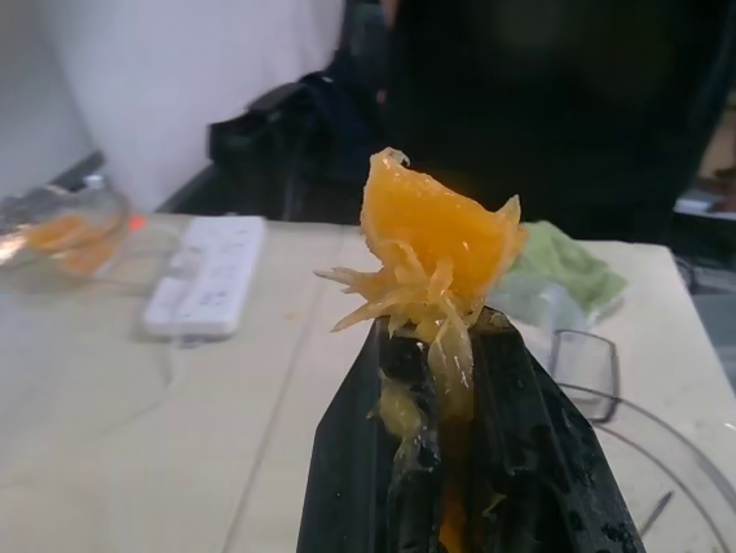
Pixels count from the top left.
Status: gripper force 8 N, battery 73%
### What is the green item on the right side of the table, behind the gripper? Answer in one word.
Cloth

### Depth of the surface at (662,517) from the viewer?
33.4 centimetres from the camera.

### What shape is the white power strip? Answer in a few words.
A long rectangle

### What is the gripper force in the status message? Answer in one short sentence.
The gripper force is 8 N.

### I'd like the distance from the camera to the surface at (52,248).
Approximately 53.2 centimetres.

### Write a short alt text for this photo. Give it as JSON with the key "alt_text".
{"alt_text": "A black gripper holding a piece of orange fruit above a pale table"}

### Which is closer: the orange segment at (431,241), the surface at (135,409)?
The orange segment at (431,241) is in front.

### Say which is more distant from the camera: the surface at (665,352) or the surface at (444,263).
The more distant is the surface at (665,352).

